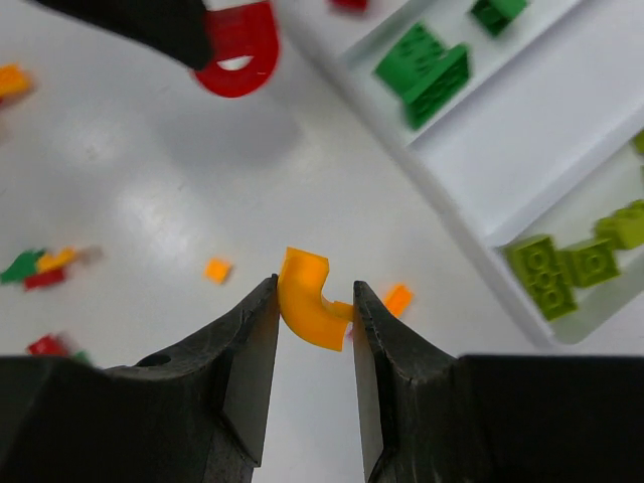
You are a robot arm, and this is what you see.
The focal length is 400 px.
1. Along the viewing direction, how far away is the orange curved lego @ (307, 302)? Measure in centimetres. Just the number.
14.1
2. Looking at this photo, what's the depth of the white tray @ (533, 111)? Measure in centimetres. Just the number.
32.2
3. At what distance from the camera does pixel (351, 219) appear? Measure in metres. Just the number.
0.324
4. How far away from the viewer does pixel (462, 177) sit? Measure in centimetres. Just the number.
32.2
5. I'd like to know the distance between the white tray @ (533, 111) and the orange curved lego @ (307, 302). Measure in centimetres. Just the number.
28.2
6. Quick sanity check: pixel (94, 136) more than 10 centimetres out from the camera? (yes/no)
yes
